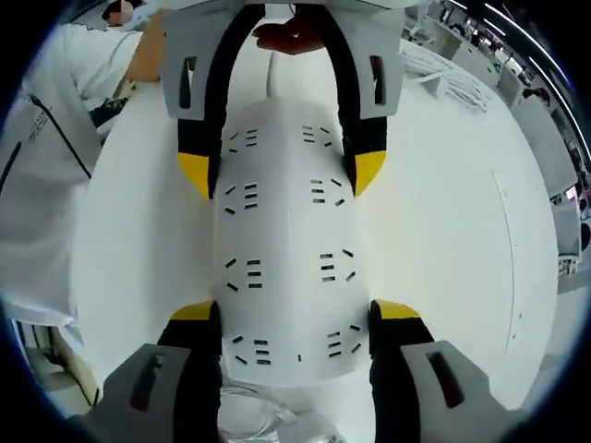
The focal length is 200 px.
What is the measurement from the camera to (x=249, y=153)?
12.2 cm

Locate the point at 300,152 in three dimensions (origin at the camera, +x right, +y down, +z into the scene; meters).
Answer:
(0.003, -0.042, 0.115)

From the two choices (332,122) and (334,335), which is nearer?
(334,335)

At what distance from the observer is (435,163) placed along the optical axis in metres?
0.160

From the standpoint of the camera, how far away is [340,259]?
0.351 feet

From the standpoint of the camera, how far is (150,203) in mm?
138

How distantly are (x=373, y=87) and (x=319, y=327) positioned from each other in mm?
124

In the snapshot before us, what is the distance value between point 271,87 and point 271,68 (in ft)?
0.156

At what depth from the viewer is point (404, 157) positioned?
15.9cm

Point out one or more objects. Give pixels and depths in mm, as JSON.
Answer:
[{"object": "power strip", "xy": [285, 241], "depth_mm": 104}]

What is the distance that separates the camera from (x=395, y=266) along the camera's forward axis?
0.428ft

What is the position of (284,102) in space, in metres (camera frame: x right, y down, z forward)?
(-0.008, -0.088, 0.127)

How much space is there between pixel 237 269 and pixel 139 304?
0.353 ft

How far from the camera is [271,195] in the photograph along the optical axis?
0.366ft

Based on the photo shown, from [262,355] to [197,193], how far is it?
0.126 m

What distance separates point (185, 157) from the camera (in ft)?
0.314

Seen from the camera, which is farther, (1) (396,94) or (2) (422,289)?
(2) (422,289)

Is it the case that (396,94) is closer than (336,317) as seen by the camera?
Yes
